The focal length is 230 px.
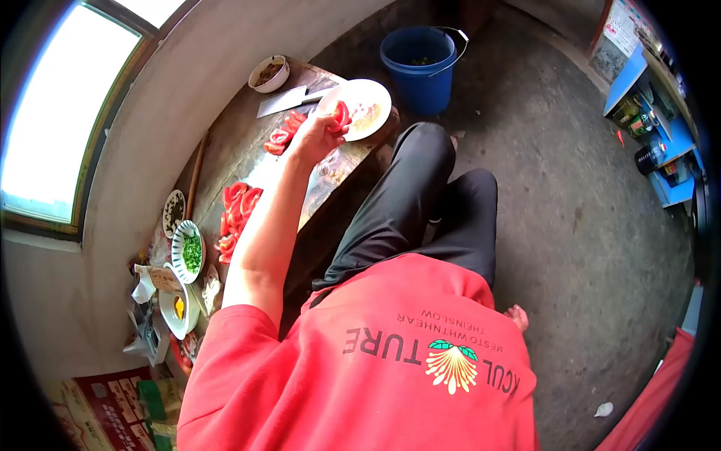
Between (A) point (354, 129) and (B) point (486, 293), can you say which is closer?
(B) point (486, 293)

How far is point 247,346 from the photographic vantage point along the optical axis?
0.596ft

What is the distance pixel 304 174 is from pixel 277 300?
0.195 metres

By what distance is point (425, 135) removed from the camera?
357mm

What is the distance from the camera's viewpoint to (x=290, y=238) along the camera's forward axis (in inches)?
13.02

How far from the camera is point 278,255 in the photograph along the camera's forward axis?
0.306 meters

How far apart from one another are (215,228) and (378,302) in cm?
61.7

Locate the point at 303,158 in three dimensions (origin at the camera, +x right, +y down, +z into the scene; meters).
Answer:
(-0.085, -0.109, 0.345)

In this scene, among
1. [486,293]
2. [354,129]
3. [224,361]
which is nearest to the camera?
[224,361]

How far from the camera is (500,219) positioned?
35.69 inches

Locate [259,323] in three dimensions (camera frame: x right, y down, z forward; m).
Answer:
(-0.102, 0.099, 0.212)

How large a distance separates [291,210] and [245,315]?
0.171 m

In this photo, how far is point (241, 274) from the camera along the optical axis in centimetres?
27.1

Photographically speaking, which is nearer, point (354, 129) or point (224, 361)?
point (224, 361)

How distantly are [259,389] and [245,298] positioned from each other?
128 mm

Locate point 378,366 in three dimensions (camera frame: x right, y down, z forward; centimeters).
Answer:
(1.7, 11.4, 16.6)

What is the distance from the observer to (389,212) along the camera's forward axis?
378 millimetres

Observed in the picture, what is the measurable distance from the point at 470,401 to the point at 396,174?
13.46 inches

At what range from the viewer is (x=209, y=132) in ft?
2.285

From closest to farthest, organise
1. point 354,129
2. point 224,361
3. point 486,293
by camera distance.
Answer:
point 224,361 < point 486,293 < point 354,129

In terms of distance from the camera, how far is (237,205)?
22.06 inches

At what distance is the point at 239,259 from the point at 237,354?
14.5 cm
